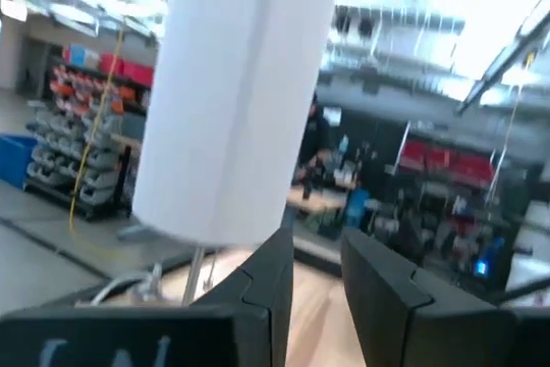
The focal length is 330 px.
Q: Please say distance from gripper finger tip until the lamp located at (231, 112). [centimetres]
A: About 19.5 cm straight-line.
